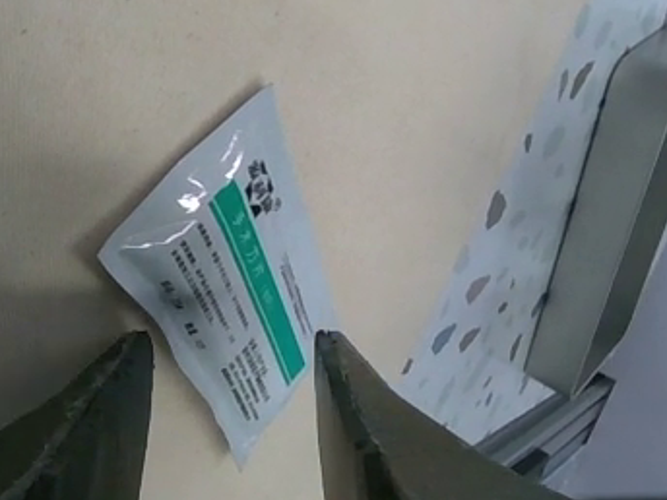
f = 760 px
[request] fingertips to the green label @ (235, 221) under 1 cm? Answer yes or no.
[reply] no
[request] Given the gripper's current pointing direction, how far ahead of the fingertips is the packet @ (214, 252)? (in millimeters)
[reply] 18 mm
